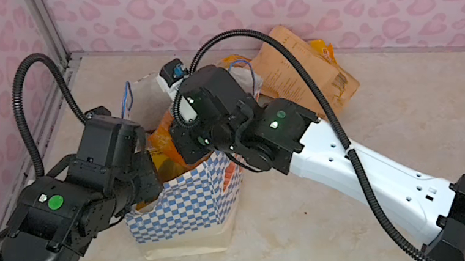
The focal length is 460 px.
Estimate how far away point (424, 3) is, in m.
1.158
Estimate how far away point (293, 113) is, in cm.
56.1
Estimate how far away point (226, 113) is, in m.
0.570
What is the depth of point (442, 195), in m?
0.499
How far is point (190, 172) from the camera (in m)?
0.703
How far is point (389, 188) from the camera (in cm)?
50.4
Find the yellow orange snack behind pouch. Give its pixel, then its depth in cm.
(319, 43), 118.4 cm
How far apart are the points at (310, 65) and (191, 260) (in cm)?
50.2
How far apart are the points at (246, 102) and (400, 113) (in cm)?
63.4
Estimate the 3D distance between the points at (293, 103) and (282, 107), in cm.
1.5
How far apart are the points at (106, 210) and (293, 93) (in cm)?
62.7
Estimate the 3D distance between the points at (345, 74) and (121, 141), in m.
0.653
